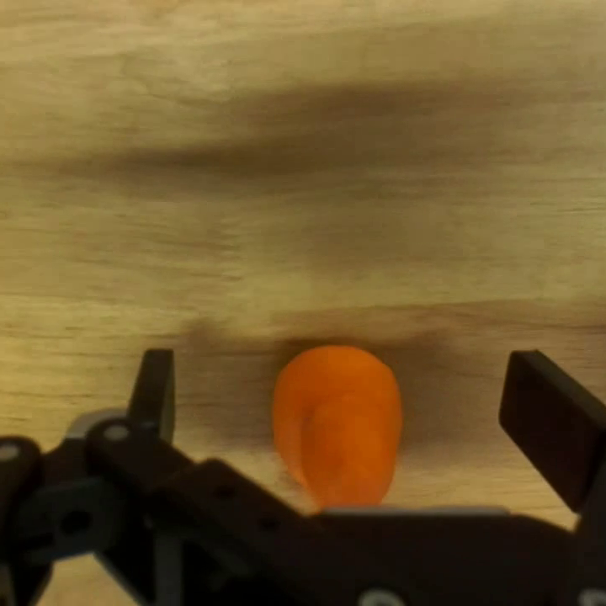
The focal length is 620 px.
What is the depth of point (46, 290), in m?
0.19
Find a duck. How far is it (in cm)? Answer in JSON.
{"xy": [341, 437], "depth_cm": 15.0}
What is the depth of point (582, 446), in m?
0.13
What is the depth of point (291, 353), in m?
0.19
